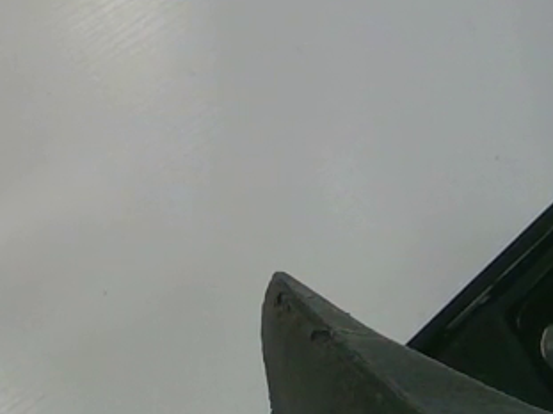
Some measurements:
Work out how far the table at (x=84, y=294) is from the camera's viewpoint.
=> 15.2 in
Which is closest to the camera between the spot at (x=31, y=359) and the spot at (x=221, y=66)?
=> the spot at (x=31, y=359)
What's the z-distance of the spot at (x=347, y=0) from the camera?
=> 19.7 in
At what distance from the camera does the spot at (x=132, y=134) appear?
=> 16.1 in
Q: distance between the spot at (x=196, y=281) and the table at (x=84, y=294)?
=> 2.5 in
